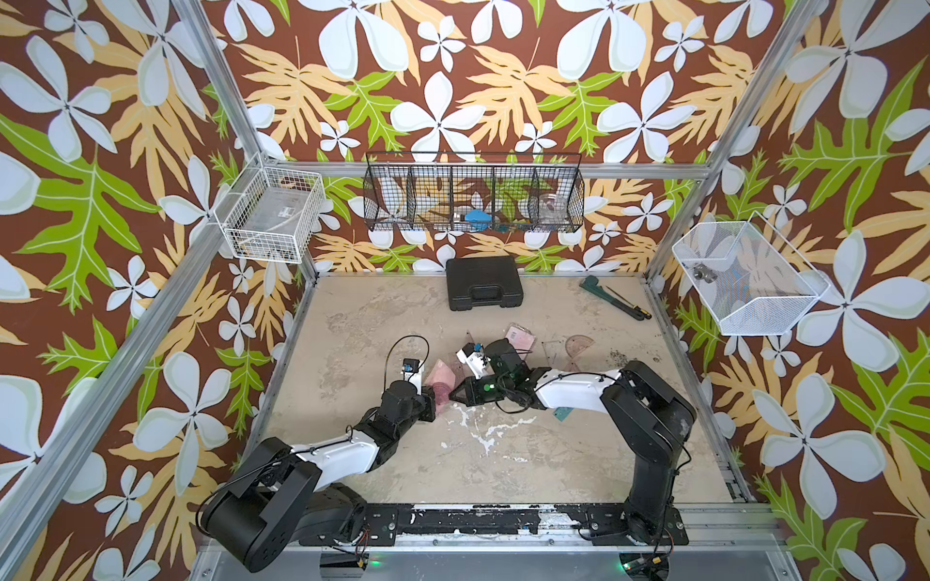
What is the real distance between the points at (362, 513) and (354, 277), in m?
0.797
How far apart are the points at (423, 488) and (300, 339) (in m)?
0.571
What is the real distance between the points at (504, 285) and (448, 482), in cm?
58.5
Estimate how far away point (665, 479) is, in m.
0.555
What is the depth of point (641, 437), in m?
0.494
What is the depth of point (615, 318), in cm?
112.2
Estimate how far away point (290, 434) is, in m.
0.889
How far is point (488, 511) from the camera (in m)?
0.787
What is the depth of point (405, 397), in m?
0.687
